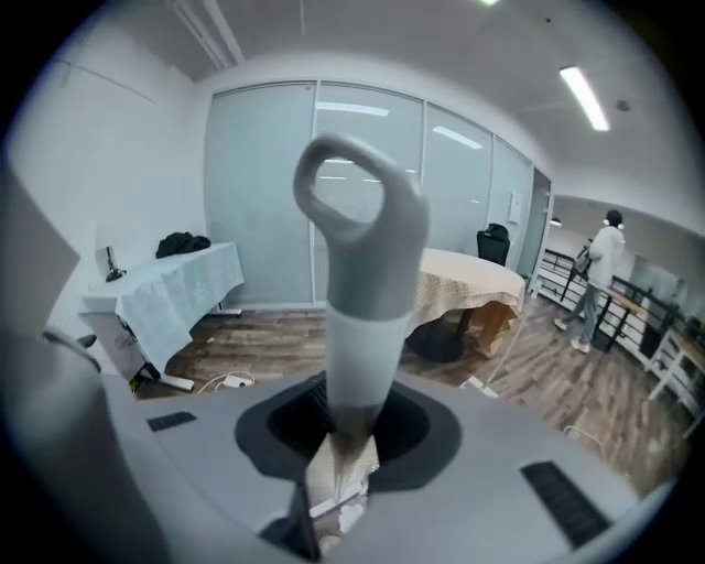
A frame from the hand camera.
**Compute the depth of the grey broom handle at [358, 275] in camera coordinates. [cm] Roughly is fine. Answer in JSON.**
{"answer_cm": 7}

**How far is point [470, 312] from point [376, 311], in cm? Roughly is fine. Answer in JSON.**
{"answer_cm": 155}

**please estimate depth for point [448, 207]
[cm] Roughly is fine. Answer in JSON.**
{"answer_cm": 165}

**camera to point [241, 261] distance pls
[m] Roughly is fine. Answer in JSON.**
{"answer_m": 1.50}

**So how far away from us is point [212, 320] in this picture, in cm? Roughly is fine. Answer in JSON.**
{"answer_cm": 144}

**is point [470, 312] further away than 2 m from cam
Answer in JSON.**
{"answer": false}

